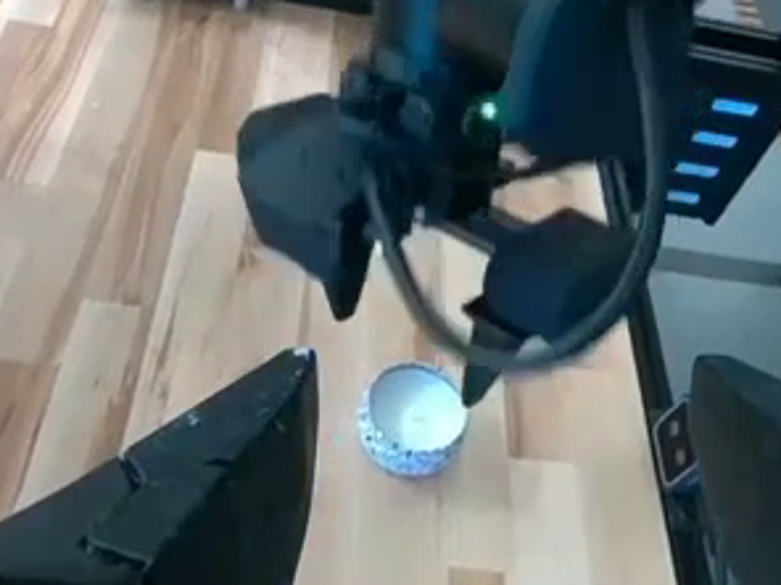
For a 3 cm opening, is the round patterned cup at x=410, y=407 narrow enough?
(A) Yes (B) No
(B) No

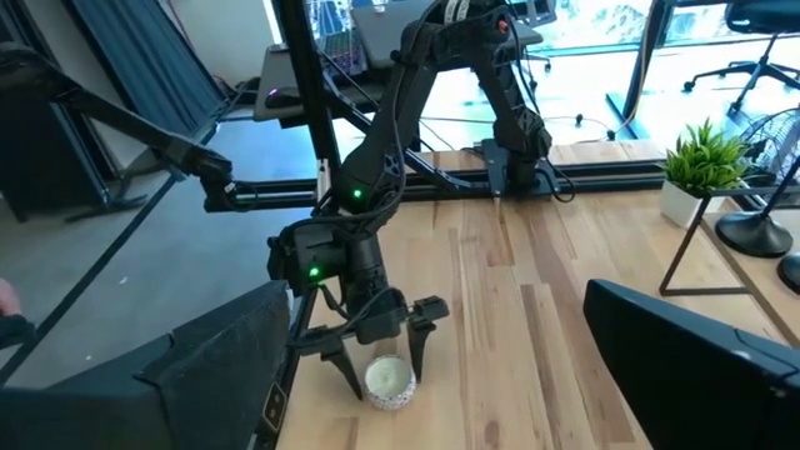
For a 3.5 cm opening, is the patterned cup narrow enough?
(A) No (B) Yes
(A) No

